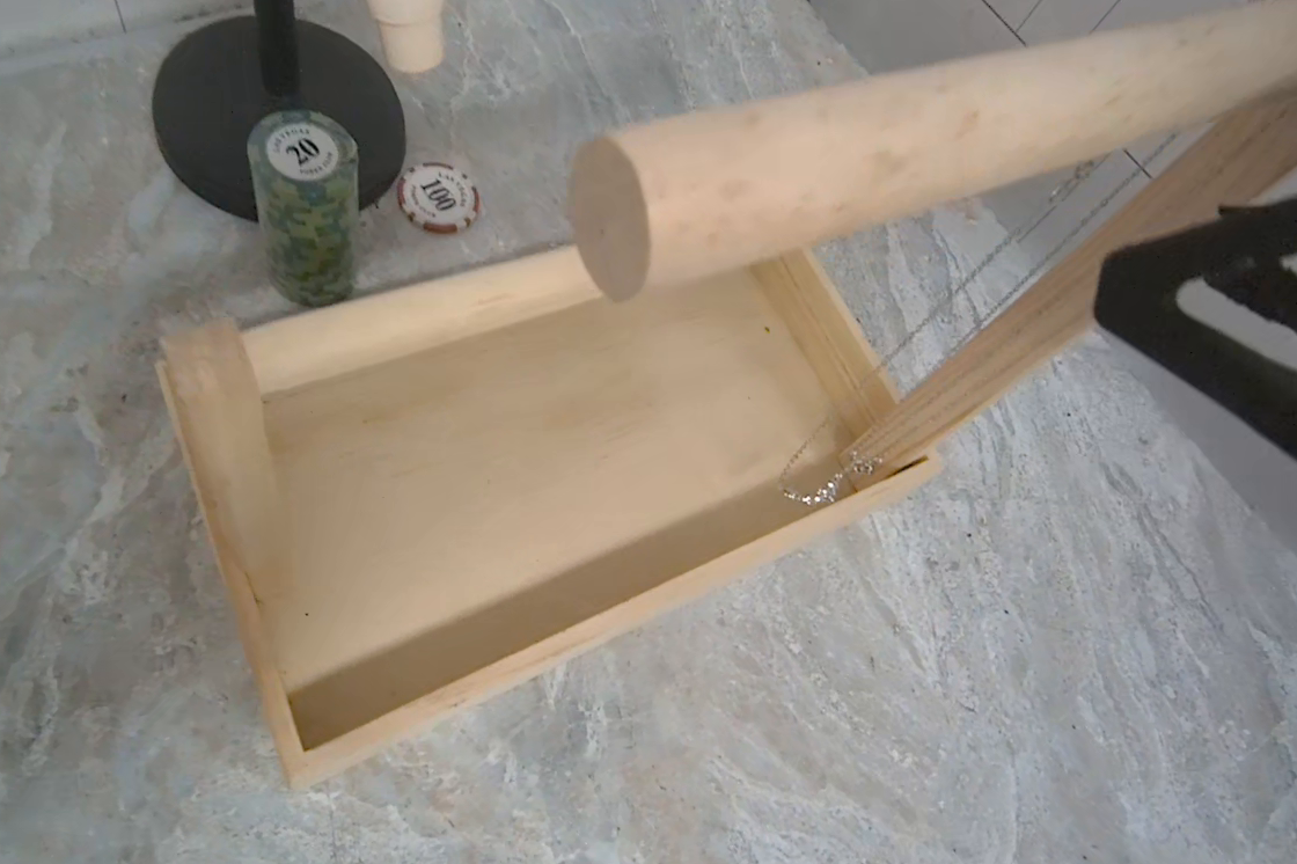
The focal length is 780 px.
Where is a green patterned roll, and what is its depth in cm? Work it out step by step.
Position in the image: (302, 155)
Endpoints: (257, 208), (357, 208)
Size in pixels = 357 - 257 = 100 px
Actual size ~ 3.6 cm
Distance = focal length * actual size / size in pixels = 780 * 3.6 / 100 = 28.1 cm
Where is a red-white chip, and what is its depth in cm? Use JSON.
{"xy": [441, 204], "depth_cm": 37.5}
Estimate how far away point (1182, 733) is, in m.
0.381
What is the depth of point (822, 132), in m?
0.119
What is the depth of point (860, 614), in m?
0.356
